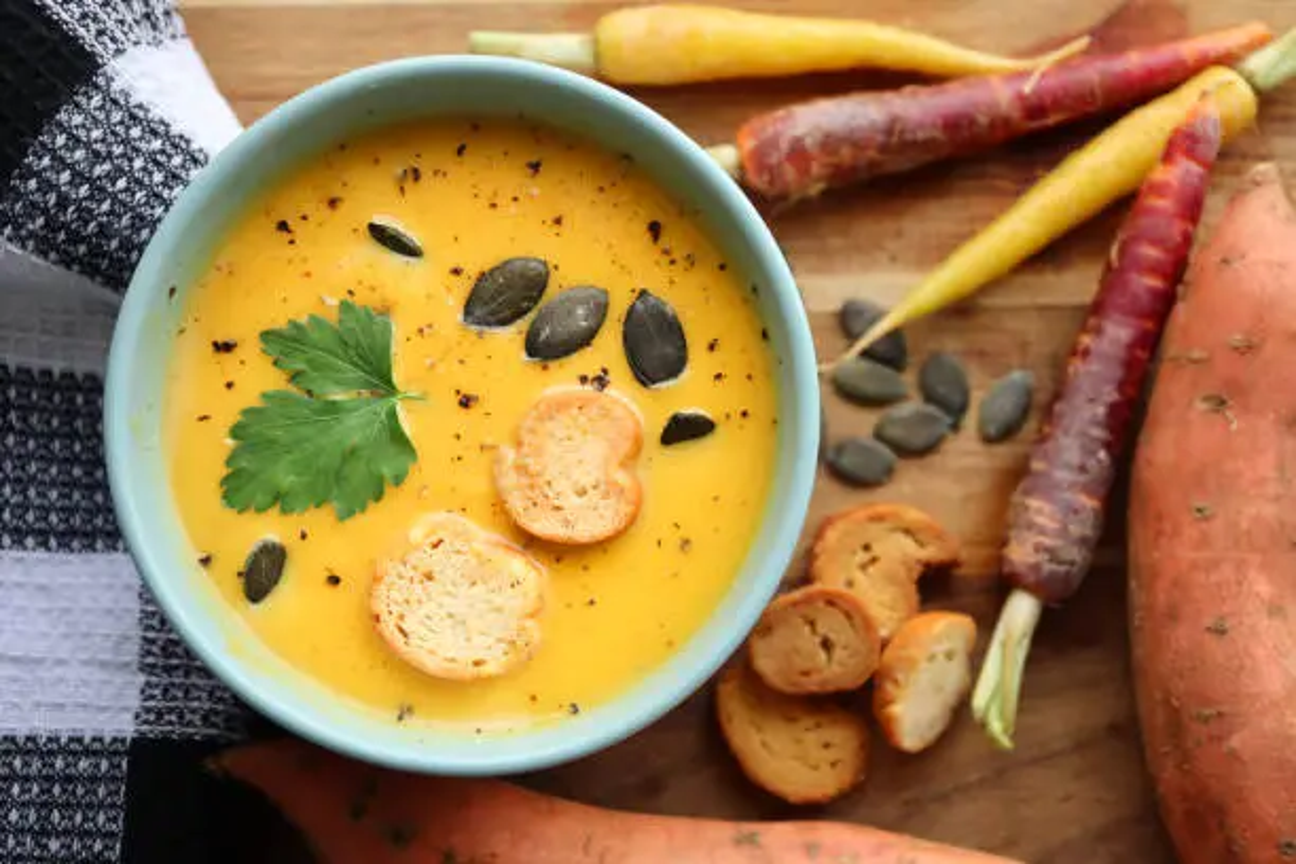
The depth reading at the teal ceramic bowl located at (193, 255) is 42.3 centimeters.
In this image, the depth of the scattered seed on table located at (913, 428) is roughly 48.1 centimeters.
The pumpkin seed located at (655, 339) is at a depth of 42.5 centimeters.
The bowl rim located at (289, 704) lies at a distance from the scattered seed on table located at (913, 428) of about 13.3 centimeters.
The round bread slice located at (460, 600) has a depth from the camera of 42.0 centimeters.
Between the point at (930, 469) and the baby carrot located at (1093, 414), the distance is 3.2 centimeters.
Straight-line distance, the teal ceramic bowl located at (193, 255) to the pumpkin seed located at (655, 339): 7.8 centimeters.
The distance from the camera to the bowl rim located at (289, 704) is 41.9 centimeters.
